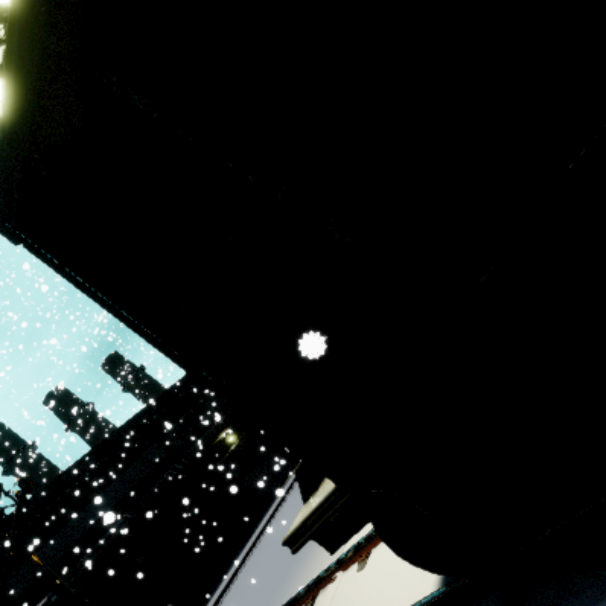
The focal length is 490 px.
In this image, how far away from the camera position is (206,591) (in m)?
24.5

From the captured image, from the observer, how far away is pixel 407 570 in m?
5.33

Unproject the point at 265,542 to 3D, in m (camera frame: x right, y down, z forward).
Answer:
(-1.82, 11.30, 21.48)

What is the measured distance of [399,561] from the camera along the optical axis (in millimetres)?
5681

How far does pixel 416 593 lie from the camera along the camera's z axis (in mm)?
4719

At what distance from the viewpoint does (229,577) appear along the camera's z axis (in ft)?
72.2

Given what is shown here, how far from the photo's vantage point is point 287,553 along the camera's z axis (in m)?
14.5

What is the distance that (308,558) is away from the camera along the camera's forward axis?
1145 cm

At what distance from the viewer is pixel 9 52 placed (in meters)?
3.17

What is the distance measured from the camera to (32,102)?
10.6ft
